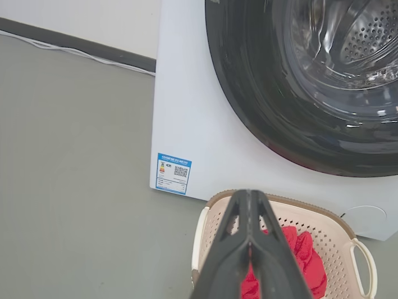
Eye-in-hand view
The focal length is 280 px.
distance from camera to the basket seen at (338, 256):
481 mm.
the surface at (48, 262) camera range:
518 mm.
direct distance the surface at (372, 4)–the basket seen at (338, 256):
436 mm.
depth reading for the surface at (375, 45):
377 mm.
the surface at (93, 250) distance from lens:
545 mm.
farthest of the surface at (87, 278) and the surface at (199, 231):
The surface at (87, 278).
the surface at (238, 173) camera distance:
550 mm.
